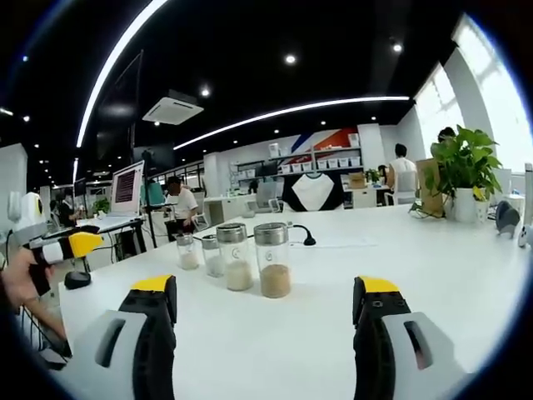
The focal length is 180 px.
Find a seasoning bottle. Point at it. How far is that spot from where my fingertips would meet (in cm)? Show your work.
Where the fingertips would meet: pixel (279, 271), depth ≈ 12.8 cm
Seasoning bottle: pixel (271, 237), depth ≈ 25.5 cm
Forward = object depth - fingertip depth = 25.5 - 12.8 = 12.7 cm
Right of the fingertips ≈ -0.2 cm
Down from the fingertips ≈ 0.0 cm
Distance = √(forward² + right² + down²) = √(12.7² + (-0.2)² + 0.0²) = 12.7 cm
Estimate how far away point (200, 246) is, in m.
0.58
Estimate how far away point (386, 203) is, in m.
2.27
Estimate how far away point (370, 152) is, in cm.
409.7
